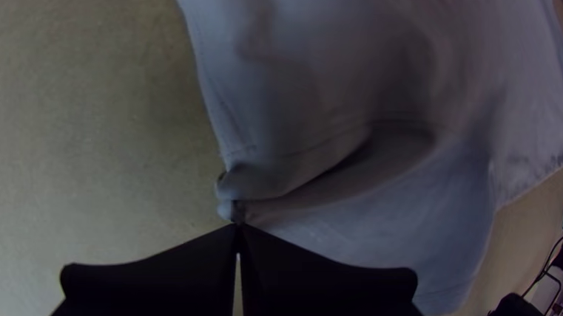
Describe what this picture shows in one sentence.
A dark two-fingered gripper is at the edge of a folded, bluish-grey piece of cloth lying on a plain tan surface.

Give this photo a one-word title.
Cloth

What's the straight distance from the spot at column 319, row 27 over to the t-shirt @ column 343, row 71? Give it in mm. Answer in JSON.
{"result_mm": 23}

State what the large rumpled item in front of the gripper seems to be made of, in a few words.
Soft woven or knit fabric

